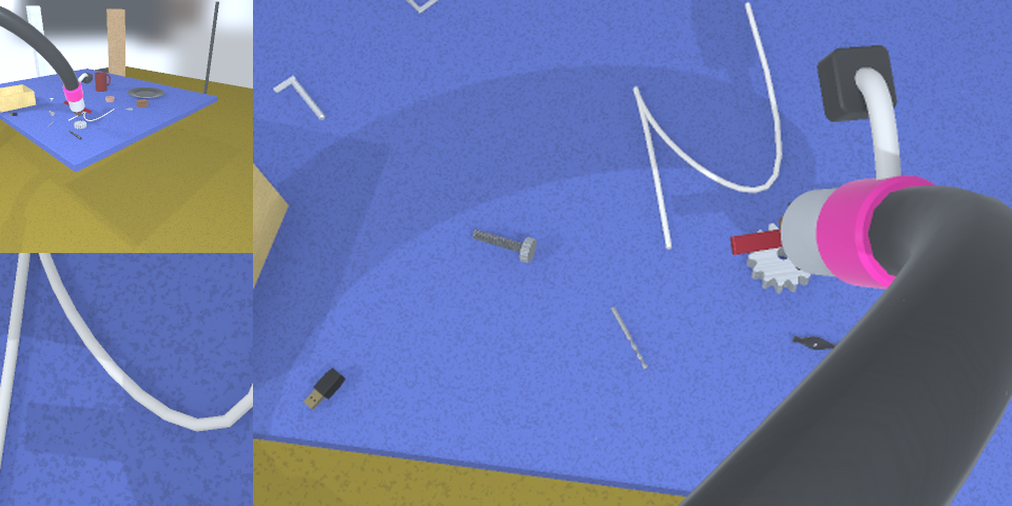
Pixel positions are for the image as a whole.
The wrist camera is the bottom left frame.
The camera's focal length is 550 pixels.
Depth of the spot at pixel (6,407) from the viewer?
Roughly 20.7 cm.
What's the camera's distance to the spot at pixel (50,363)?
Around 21.0 cm.
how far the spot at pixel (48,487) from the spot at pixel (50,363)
The distance is about 4.5 cm.
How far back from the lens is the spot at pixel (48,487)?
Looks like 19.8 cm.
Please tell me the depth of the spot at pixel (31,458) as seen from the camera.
Maybe 20.3 cm.
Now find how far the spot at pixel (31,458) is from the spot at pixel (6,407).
Straight line: 2.1 cm.
